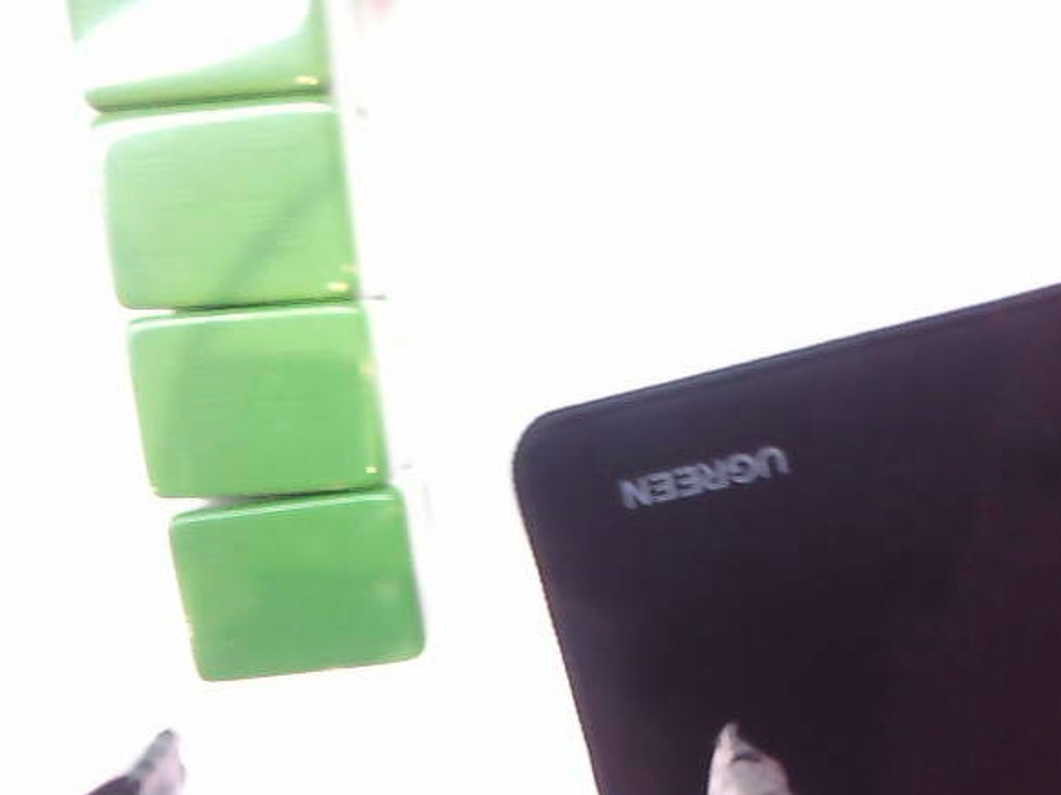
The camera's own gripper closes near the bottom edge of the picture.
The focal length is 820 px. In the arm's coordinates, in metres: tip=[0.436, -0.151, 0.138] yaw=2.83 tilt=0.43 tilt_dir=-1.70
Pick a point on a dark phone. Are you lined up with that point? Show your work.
Dark phone: pixel (821, 547)
Spot straight below the gripper: (518, 564)
Offset right in the image ~ 0.068 m
Offset up in the image ~ 0.007 m
Image right, in the arm's axes = (cos(yaw), sin(yaw)) = (cos(2.83), sin(2.83)) = (-0.952, 0.307)
Image up, in the arm's axes = (-sin(yaw), cos(yaw)) = (-0.307, -0.952)
Move = offset right * image right + offset up * image up = 0.068 * (-0.952, 0.307) + 0.007 * (-0.307, -0.952) = (-0.067, 0.014) m
Goal = tip + move = (0.436, -0.151) + (-0.067, 0.014) = (0.369, -0.137) m
Length of the move = sqrt((-0.067)**2 + 0.014**2) = 0.068 m
Lined up (within 0.02 m)? 0.068 >= 0.02, so no
